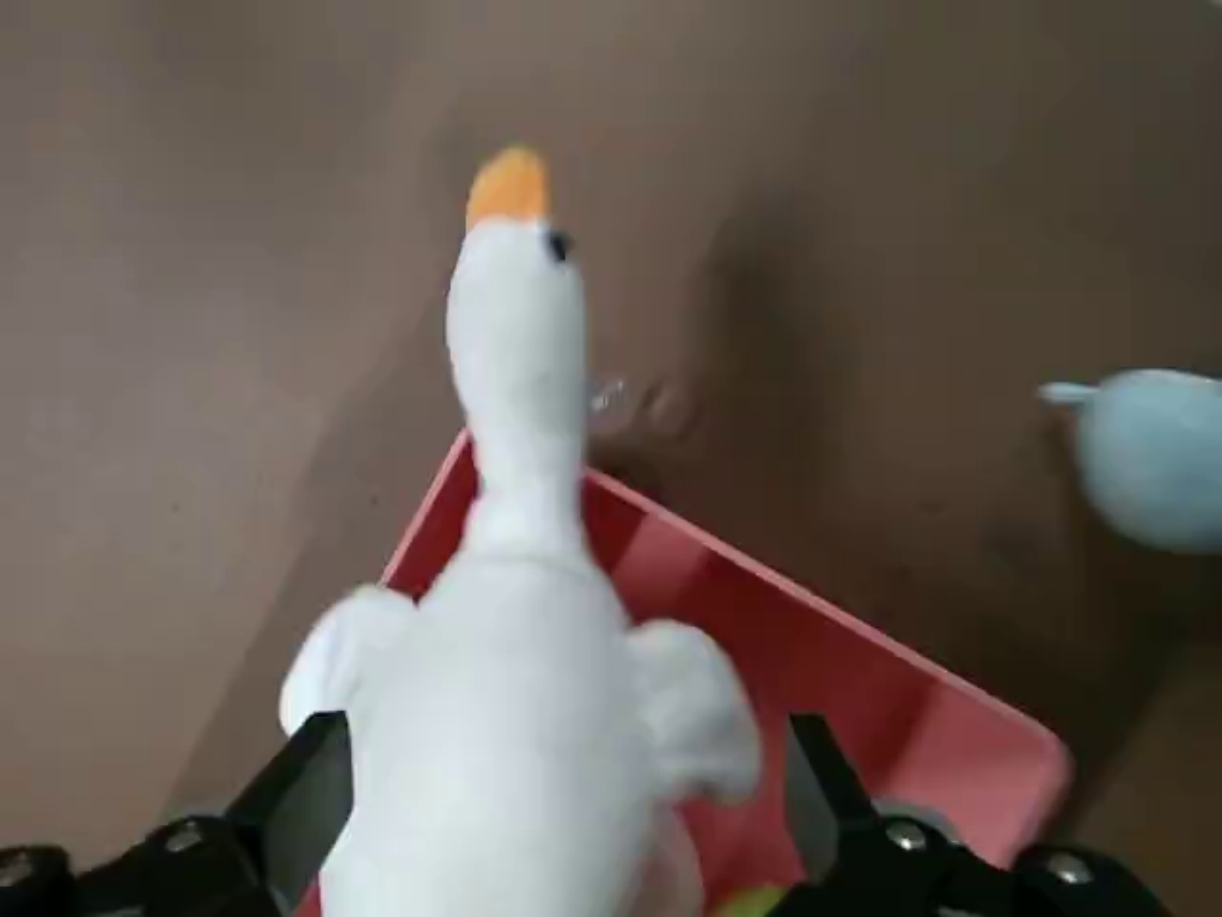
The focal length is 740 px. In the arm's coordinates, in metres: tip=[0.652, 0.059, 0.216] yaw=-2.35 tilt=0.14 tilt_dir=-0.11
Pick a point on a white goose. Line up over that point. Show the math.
White goose: at (506, 669)
Going straight down, the gripper lands at: (599, 656)
Offset right in the picture: about -0.023 m
Offset up in the picture: about -0.001 m
Picture right, in the arm's axes = (cos(yaw), sin(yaw)) = (cos(-2.35), sin(-2.35)) = (-0.703, -0.711)
Picture up, in the arm's axes = (-sin(yaw), cos(yaw)) = (0.711, -0.703)
Move = offset right * picture right + offset up * picture up = -0.023 * (-0.703, -0.711) + (-0.001) * (0.711, -0.703) = (0.015, 0.017) m
Goal = tip + move = (0.652, 0.059) + (0.015, 0.017) = (0.667, 0.076) m
Length of the move = sqrt(0.015^2 + 0.017^2) = 0.023 m
Lined up before moving (within 0.02 m)? 0.023 >= 0.02, so no
